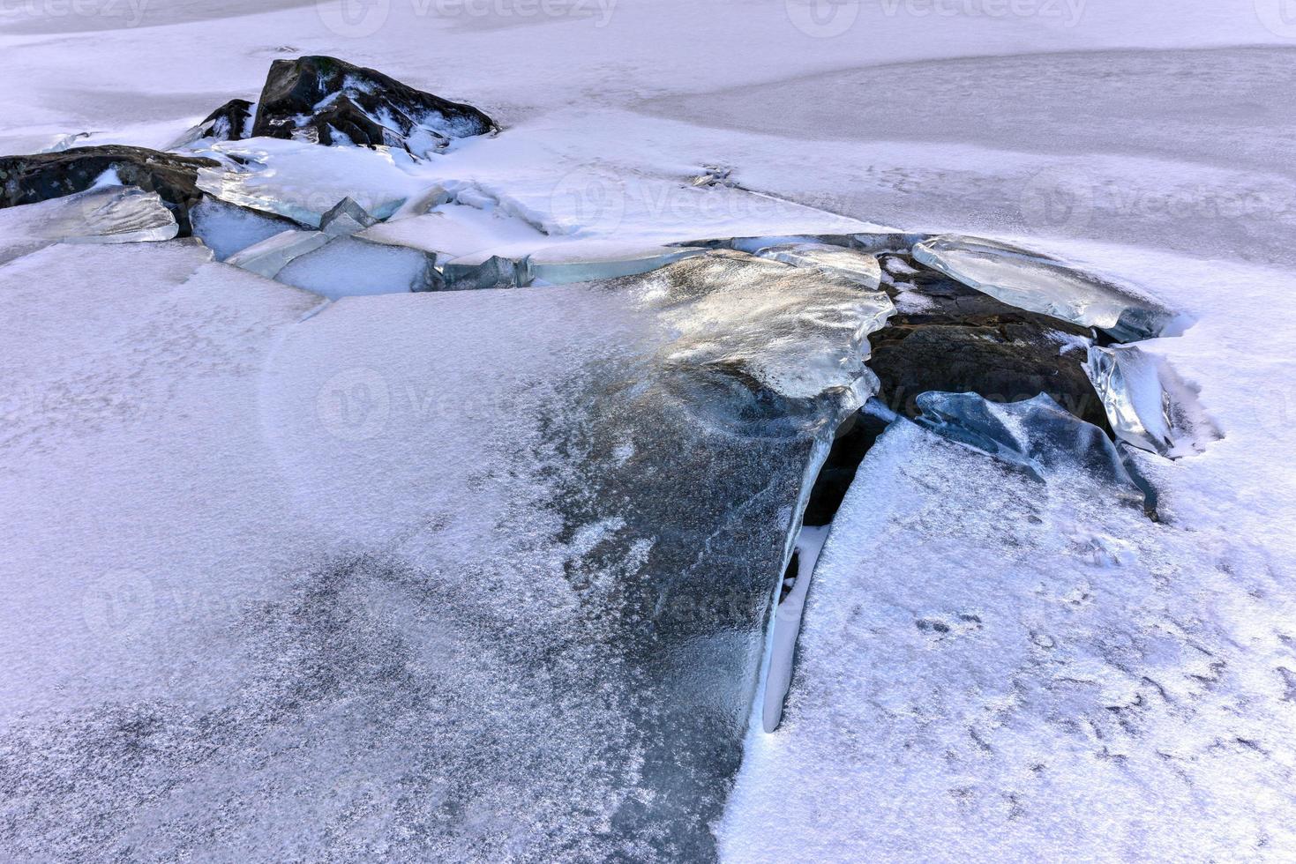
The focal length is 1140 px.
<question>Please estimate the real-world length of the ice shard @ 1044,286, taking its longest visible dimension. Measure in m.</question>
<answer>0.92 m</answer>
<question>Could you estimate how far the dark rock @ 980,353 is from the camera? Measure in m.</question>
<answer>3.59 m</answer>
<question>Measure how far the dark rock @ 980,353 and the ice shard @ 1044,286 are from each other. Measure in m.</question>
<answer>0.59 m</answer>
